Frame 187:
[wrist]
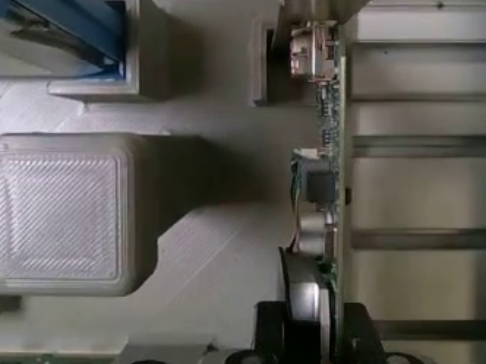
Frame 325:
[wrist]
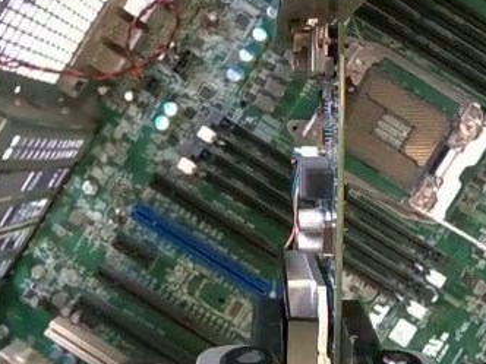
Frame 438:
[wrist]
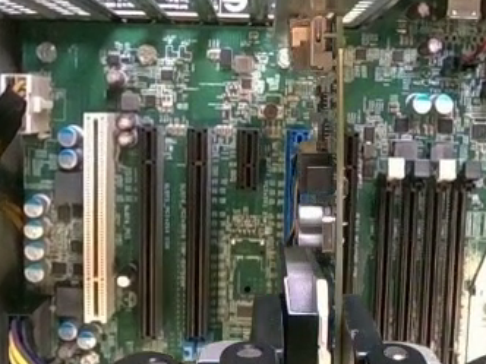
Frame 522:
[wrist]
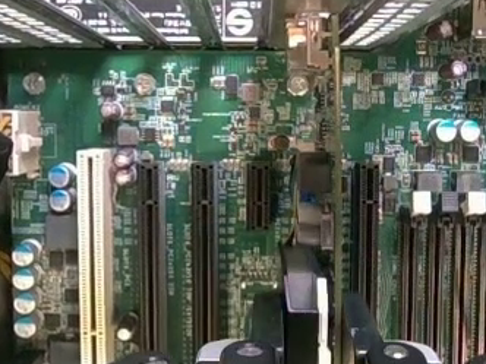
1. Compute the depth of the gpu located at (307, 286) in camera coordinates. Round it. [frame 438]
0.14 m.
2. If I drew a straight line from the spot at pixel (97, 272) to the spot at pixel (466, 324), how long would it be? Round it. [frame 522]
0.14 m.
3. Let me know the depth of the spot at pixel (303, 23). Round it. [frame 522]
0.14 m.
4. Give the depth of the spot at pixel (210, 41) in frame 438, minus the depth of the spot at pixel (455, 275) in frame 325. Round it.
-0.08 m.
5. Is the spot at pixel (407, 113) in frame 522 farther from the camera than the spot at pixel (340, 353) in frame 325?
Yes.
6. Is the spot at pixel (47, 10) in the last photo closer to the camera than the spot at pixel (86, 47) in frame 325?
Yes.
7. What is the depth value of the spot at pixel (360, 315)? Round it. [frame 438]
0.14 m.
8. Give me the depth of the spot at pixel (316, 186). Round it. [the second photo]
0.16 m.
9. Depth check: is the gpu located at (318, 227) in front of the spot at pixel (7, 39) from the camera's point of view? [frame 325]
Yes.
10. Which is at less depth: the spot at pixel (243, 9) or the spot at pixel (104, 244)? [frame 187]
The spot at pixel (104, 244).
